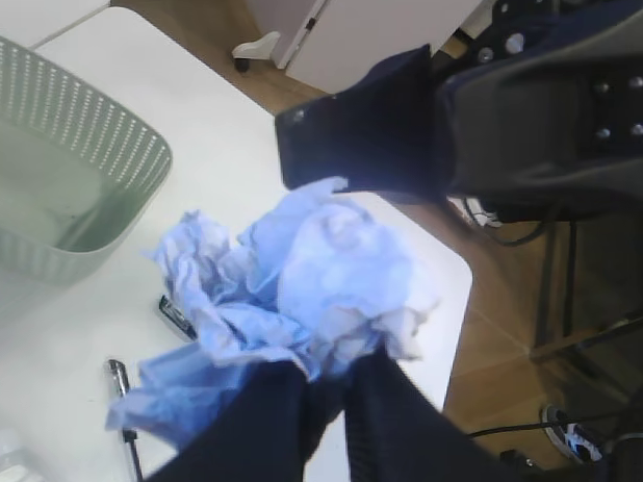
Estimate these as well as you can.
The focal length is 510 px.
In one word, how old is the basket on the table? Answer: Unknown
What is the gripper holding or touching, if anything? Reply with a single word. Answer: Paper
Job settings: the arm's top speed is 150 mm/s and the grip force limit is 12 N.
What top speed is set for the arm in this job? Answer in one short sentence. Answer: The arm's top speed is set to 150 mm/s.
How do the basket at column 77, row 149 and the crumpled pale-blue waste paper at column 317, row 275 compare, which is closer to the camera? Answer: crumpled pale-blue waste paper
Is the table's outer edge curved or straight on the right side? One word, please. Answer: Curved
